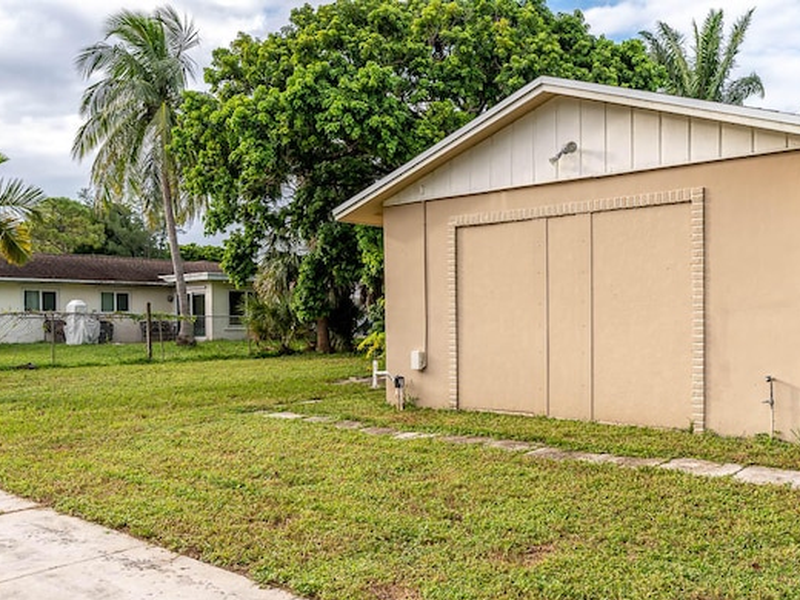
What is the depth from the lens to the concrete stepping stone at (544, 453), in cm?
621.9
